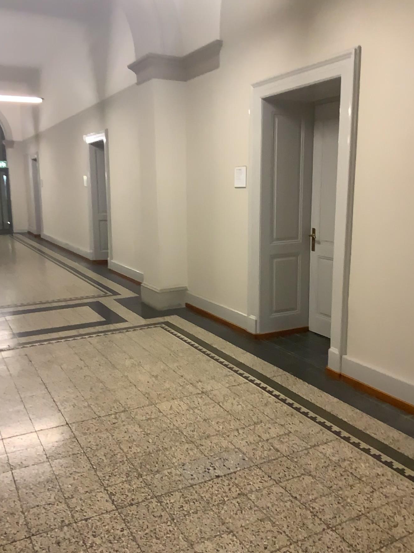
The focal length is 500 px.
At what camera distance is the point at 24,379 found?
4035 millimetres

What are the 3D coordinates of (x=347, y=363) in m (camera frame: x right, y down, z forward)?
(1.12, 0.68, 3.99)

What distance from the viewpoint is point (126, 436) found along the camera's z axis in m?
3.12

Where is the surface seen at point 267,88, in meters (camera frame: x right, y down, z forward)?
(0.54, -1.68, 4.48)

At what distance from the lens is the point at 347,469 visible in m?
2.75

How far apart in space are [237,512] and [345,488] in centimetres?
60

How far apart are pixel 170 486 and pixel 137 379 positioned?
4.94ft

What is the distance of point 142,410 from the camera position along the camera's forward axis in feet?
11.4

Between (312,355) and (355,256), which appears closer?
(355,256)

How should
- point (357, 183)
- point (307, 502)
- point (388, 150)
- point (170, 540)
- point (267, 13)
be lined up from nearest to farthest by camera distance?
point (170, 540)
point (307, 502)
point (388, 150)
point (357, 183)
point (267, 13)

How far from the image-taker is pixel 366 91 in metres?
3.59

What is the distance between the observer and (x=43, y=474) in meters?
2.72

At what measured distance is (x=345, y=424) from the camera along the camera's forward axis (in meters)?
3.26

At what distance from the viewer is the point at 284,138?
4.91 m

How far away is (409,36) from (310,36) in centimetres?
105

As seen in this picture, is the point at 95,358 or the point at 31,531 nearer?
the point at 31,531

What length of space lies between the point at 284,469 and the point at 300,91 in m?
3.06

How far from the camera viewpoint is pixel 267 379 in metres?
4.04

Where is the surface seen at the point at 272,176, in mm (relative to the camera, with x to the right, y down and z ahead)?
(621, -949, 4751)

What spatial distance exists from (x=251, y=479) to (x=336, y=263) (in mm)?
1887

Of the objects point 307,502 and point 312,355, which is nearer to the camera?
point 307,502

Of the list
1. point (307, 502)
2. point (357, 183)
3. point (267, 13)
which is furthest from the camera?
point (267, 13)

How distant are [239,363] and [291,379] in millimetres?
557
